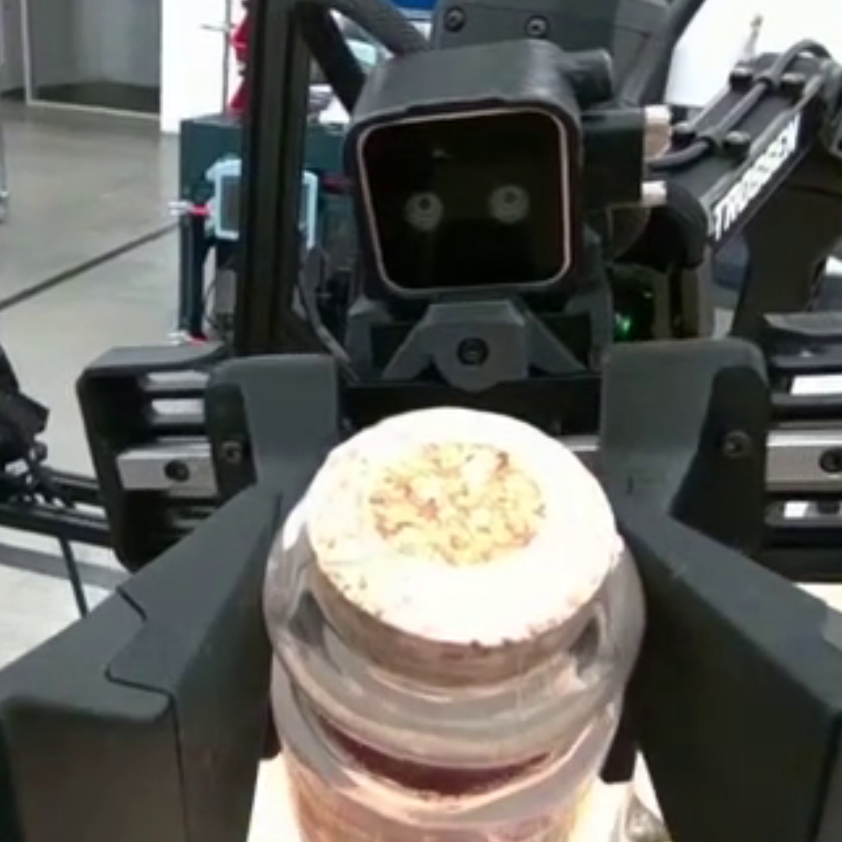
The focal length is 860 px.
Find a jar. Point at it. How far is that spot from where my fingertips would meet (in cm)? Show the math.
Where the fingertips would meet: at (448, 527), depth ≈ 10.9 cm
Jar: at (452, 588), depth ≈ 7.7 cm
Forward = object depth - fingertip depth = 7.7 - 10.9 = -3.2 cm
Right of the fingertips ≈ -0.3 cm
Down from the fingertips ≈ 0.0 cm
Distance = √(forward² + right² + down²) = √((-3.2)² + (-0.3)² + 0.0²) = 3.2 cm
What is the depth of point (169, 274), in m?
3.882
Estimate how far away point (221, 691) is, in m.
0.071
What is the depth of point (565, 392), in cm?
18.0
